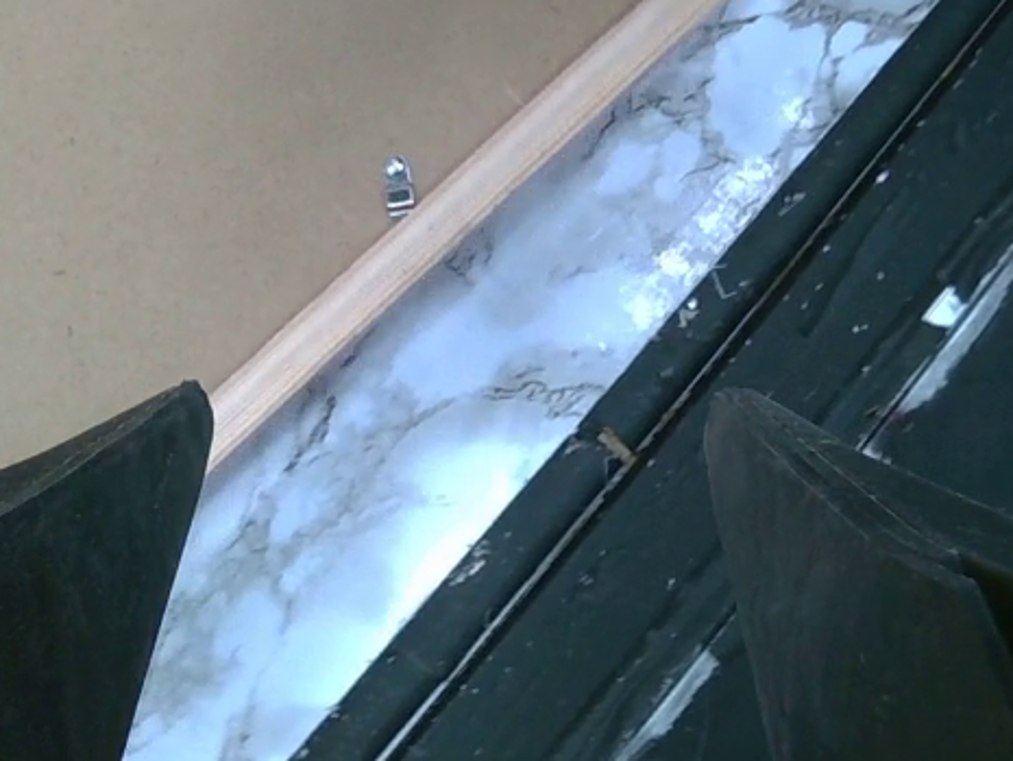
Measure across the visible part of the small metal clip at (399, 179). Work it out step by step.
True size ≈ 1.9 cm
Opposite edges: (398, 157), (401, 216)
Size in the image = √((401 - 398)² + (216 - 157)²) = 59 px
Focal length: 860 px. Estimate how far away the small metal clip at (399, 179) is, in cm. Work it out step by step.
Distance from the camera = focal length × true size / size in the image = 860 × 1.9 / 59 = 27.7 cm
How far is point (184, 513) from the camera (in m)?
0.135
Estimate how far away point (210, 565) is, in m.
0.290
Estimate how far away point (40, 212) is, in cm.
27.9
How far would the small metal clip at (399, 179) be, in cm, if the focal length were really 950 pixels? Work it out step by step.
Distance from the camera = focal length × true size / size in the image = 950 × 1.9 / 59 = 30.6 cm
